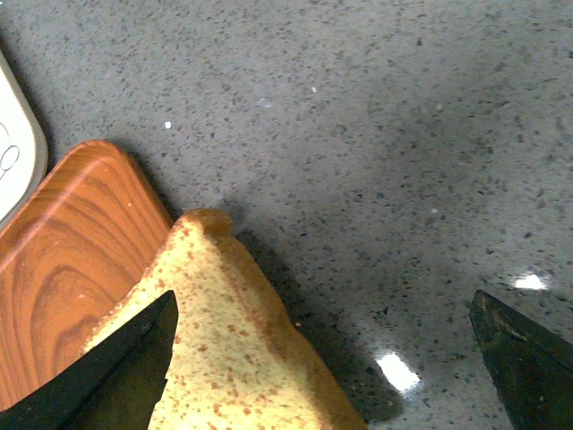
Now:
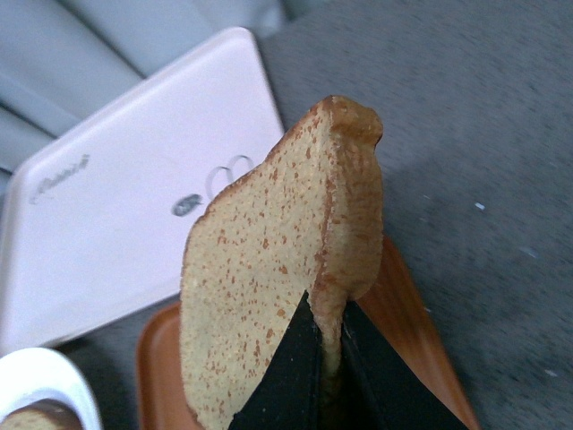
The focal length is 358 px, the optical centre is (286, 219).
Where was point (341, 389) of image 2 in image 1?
on the gripper
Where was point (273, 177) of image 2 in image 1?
moved
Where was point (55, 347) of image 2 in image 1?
out of view
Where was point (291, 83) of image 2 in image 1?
out of view
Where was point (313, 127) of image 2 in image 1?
moved
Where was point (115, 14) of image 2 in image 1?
out of view
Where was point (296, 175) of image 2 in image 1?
moved
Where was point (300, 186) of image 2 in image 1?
moved
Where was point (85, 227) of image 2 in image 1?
out of view
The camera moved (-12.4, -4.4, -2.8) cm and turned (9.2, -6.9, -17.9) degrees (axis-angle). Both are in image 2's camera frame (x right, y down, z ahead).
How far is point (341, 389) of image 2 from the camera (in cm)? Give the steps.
Match in image 1: it moves with the camera, so can't triangulate
Depth ~ 7.7 cm
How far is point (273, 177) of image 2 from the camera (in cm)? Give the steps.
Match in image 1: it moved, so can't triangulate
Depth ~ 12.7 cm
